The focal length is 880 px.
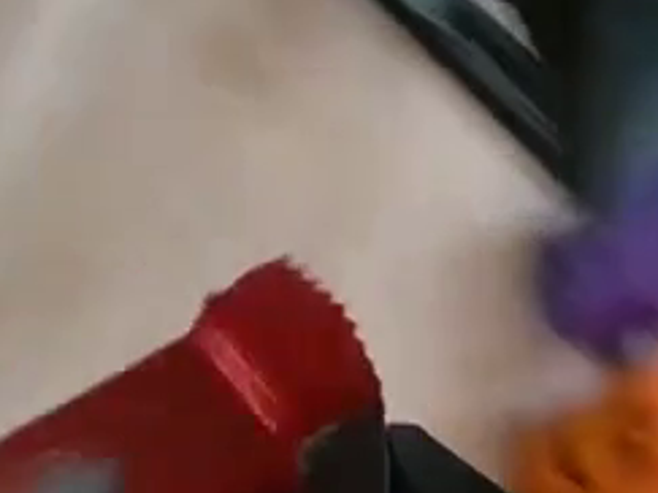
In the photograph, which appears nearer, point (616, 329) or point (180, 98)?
point (180, 98)

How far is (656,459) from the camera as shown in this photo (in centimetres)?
52.8

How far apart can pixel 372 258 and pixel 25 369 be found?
0.818 feet

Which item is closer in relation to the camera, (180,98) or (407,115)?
(180,98)

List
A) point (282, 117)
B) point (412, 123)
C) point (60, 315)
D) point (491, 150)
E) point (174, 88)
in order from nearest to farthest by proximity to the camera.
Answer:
1. point (60, 315)
2. point (174, 88)
3. point (282, 117)
4. point (412, 123)
5. point (491, 150)

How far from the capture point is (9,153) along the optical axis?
0.40m

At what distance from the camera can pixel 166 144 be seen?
47.0 centimetres

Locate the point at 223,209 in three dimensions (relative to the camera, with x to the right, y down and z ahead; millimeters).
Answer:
(-59, -20, 486)

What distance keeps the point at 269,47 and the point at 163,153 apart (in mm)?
124

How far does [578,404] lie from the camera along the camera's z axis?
67.8 cm

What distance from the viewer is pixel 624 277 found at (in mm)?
657

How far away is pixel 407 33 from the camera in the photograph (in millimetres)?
671

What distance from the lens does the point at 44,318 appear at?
38.9 cm

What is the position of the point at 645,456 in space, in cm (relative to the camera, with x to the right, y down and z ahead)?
(19.5, 12.9, 53.6)

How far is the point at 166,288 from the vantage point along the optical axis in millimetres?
443

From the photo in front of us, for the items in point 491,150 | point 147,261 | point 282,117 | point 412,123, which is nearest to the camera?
point 147,261

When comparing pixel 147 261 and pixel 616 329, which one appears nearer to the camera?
pixel 147 261

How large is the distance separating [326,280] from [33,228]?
0.19m

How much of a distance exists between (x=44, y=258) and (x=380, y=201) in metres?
0.25

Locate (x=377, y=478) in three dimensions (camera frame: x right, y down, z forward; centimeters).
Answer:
(0.5, 2.3, 8.4)

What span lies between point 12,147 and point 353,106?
0.26m

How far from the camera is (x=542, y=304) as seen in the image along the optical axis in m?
0.69

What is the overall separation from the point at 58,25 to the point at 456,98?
340mm
